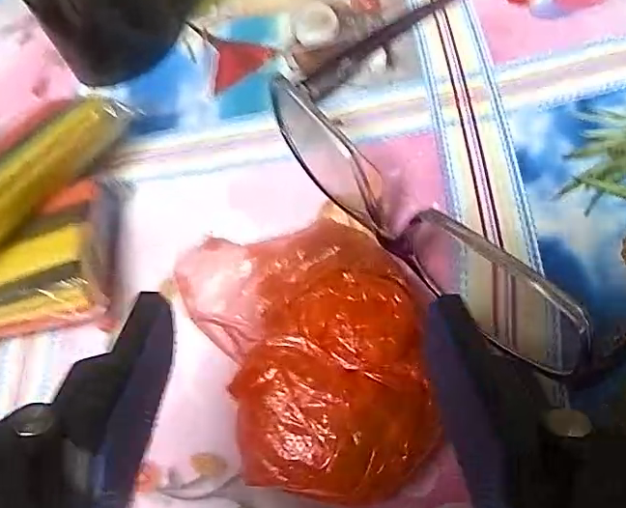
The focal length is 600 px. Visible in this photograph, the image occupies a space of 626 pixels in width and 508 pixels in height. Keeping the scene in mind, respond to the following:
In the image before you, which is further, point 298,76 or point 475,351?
point 298,76

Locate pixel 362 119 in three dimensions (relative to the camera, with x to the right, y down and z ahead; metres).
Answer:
(0.017, -0.045, 0.197)

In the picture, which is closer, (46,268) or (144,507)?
(144,507)

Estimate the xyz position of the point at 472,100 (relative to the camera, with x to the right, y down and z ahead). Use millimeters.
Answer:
(53, -49, 187)

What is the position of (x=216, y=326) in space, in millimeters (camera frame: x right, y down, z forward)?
(-23, 18, 140)

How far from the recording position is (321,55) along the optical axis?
21.7 cm

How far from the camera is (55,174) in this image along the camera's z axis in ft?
0.621

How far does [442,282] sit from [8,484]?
12.3 cm

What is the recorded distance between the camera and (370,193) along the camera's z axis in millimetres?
182

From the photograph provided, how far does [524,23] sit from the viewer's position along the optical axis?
0.196 m

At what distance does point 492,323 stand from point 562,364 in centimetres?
2.2

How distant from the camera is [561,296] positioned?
144 mm

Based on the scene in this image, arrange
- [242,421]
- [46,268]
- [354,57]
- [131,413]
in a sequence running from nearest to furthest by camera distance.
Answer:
[131,413], [242,421], [46,268], [354,57]

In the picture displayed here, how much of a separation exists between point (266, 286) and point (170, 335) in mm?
28

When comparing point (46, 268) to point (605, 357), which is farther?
point (46, 268)

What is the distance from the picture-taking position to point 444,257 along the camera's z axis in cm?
16.5

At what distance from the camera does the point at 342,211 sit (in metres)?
0.182

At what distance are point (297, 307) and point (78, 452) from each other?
6.4 centimetres

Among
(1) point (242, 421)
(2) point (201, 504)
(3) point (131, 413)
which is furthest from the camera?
(2) point (201, 504)

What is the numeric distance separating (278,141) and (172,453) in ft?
0.359

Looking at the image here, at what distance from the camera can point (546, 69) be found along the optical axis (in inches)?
7.23

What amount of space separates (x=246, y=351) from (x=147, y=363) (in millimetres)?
34

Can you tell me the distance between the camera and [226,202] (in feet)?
0.645
